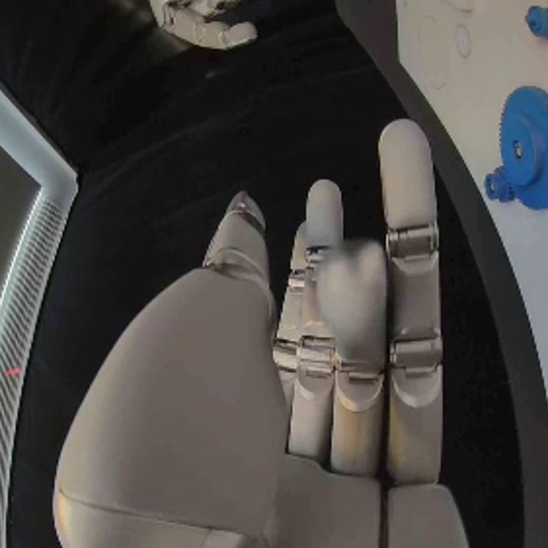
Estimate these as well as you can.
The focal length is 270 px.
The spot at <49, 256> lies at roughly one hundred ten centimetres from the camera.
The spot at <86, 240> lies at roughly one hundred six centimetres from the camera.
Judging by eye, the spot at <234, 174> is eighty-eight centimetres from the camera.
Looking at the spot at <106, 121> and the spot at <75, 258>, the one further back is the spot at <106, 121>.
The z-distance from the camera to the spot at <53, 412> is seventy centimetres.
